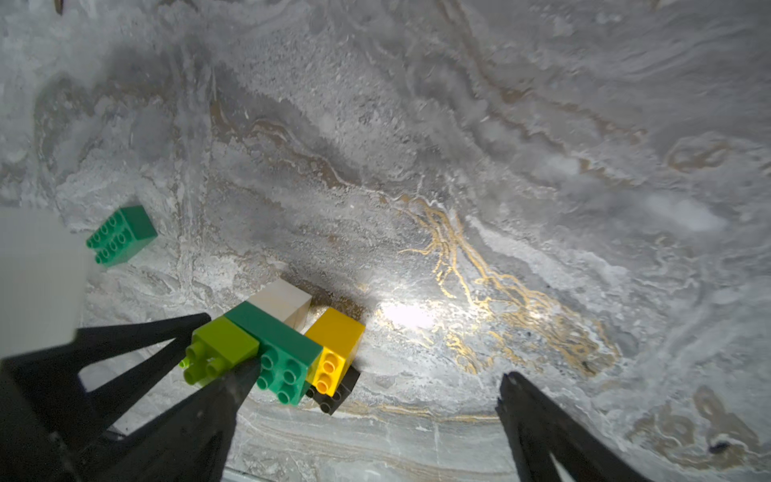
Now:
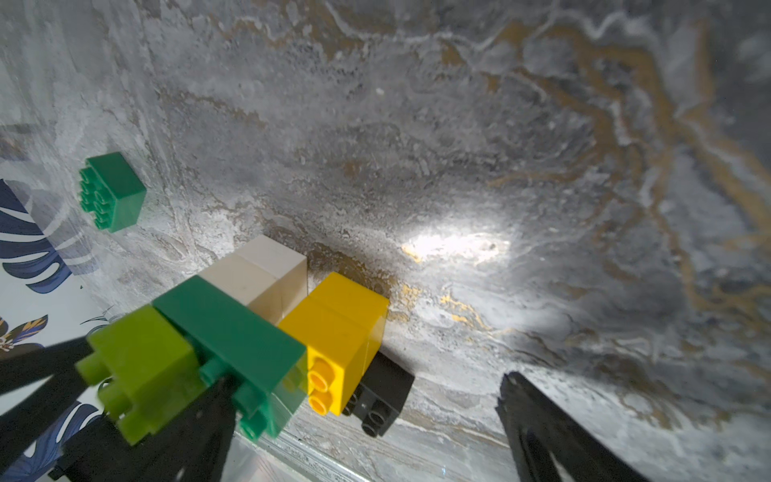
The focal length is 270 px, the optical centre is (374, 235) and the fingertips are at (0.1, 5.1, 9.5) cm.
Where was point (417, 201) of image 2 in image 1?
[365, 257]
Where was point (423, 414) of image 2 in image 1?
[360, 402]
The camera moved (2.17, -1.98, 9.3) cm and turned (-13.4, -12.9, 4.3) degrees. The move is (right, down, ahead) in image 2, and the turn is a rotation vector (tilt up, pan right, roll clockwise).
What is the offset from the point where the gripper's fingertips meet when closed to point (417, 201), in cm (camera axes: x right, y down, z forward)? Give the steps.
Same point in image 1: (365, 257)
Lens distortion: small, but non-square pixels can throw off triangulation
Depth ≈ 9.6 cm
Right of the camera = (x - centre x) * depth / focal length = (417 - 374) * 9.6 / 270 = 1.5 cm
Down from the camera = (y - centre y) * depth / focal length = (201 - 235) * 9.6 / 270 = -1.2 cm
Offset = (right, down, depth) - fingertips = (1.5, -1.2, 9.6) - (0.1, 5.1, 9.5) = (1.4, -6.3, 0.1) cm
Would closing now pinch that exact spot? no
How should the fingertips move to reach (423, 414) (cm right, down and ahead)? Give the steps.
Same point in image 1: (360, 402)
Lens distortion: small
With the camera's turn undone = (360, 402) rotated by (13.4, 12.9, -4.3) degrees = (429, 325)
Shift in y = 325 - 414 = -89 px
Pixels from centre = 325 - 235 = 90 px
Depth = (focal length * move down - pixels from centre * move ahead) / shift = (270 * (-1.98) - 90 * 9.3) / (-89) = (-534.6 - 837) / (-89) = -1371.6 / (-89) = 15.4 cm
Right of the camera ≈ 2.8 cm
Down from the camera ≈ 9.6 cm
Offset = (right, down, depth) - fingertips = (2.8, 9.6, 15.4) - (0.1, 5.1, 9.5) = (2.7, 4.5, 5.9) cm
Would closing now pinch that exact spot? no
